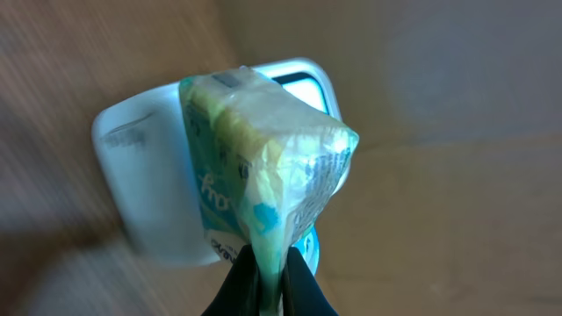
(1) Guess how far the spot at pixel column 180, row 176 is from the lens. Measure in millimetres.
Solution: 148 mm.
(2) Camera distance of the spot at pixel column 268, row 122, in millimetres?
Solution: 82 mm.
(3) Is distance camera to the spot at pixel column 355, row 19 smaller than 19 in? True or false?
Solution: True.
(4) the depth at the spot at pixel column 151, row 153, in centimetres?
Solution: 14.6 cm.
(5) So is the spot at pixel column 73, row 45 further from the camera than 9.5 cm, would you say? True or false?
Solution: True.
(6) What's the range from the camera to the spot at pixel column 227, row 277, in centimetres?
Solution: 7.1 cm.
